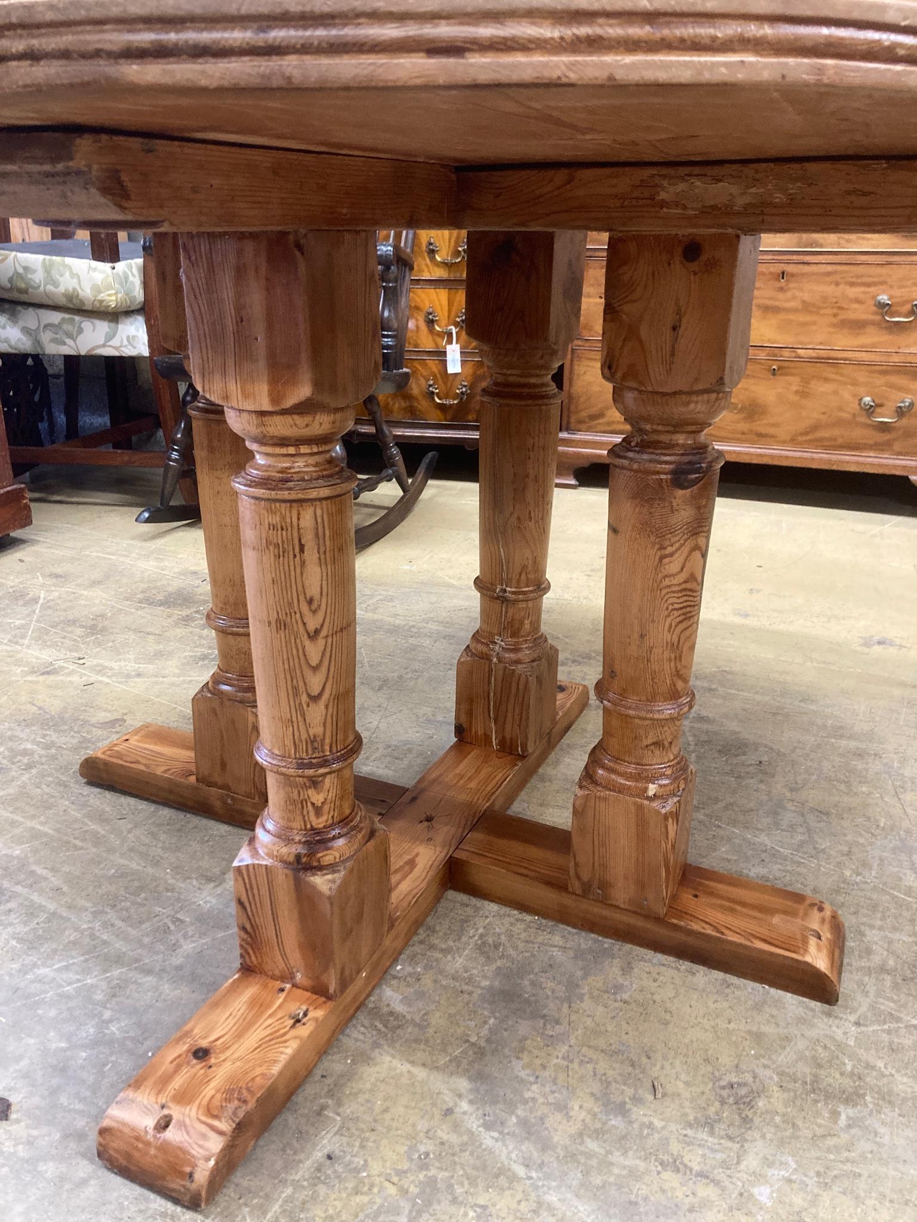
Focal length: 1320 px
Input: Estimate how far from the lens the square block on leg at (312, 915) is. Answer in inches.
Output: 41.7 in
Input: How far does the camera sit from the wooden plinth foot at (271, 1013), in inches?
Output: 42.1 in
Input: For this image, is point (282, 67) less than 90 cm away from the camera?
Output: yes
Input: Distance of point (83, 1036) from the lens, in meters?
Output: 1.102 m
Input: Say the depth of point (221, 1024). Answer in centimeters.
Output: 105.7 cm
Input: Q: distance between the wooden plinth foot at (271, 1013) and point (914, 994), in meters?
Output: 0.558 m
